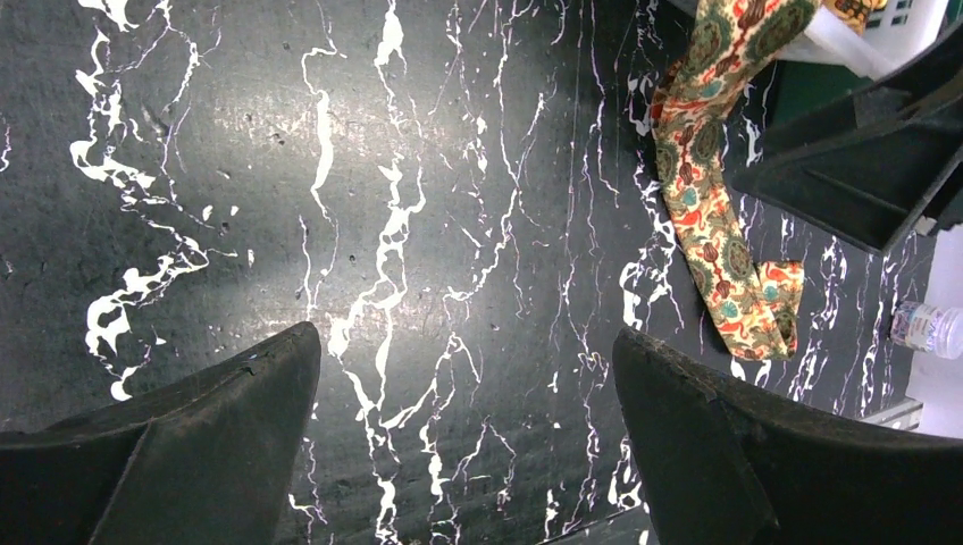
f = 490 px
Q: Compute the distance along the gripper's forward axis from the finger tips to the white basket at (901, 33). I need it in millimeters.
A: 245 mm.
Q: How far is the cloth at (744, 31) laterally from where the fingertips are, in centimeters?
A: Right: 13.7 cm.
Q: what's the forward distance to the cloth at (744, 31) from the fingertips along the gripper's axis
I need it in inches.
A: 6.5 in.
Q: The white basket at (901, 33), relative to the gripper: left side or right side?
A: Right.
